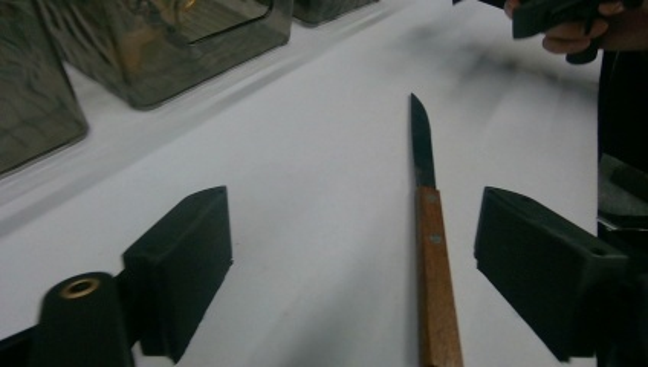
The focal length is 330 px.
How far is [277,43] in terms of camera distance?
0.275m

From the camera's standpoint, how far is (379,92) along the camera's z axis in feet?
0.870

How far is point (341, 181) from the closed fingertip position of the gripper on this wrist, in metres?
0.082

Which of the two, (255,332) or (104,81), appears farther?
(104,81)

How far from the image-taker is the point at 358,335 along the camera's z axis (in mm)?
139

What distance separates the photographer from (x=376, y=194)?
0.633 ft

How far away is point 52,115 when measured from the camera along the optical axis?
0.158 meters

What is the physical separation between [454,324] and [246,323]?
0.086 metres

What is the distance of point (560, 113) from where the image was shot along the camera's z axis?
0.300 m

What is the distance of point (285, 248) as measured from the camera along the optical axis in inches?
6.26

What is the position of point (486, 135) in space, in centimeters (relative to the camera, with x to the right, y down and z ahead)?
(12.5, -3.7, 25.4)

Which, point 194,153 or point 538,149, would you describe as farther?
point 538,149

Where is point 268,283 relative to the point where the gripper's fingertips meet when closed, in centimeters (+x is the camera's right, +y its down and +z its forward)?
(-3.4, 3.7, 3.3)

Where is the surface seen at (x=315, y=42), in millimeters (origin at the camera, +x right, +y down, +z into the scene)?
(-8, -128, 300)

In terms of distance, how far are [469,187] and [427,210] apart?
0.170 ft

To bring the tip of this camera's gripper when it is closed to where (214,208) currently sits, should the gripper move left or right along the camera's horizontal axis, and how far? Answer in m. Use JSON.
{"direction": "left", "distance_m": 0.038}

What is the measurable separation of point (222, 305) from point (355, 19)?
0.319m

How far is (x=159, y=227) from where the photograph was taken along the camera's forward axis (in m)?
0.074

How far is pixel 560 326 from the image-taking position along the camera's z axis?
0.066 m

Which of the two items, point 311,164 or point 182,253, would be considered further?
point 311,164

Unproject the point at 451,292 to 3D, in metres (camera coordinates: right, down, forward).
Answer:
(0.057, 0.049, 0.149)

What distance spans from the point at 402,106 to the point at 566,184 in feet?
0.422

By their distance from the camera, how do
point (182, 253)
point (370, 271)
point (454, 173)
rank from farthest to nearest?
1. point (454, 173)
2. point (370, 271)
3. point (182, 253)

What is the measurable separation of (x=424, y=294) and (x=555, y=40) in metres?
0.271

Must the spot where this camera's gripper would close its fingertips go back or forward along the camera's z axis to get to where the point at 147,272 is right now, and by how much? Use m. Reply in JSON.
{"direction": "back", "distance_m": 0.051}

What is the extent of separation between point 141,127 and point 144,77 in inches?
1.12

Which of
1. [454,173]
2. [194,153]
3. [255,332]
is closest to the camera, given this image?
[255,332]
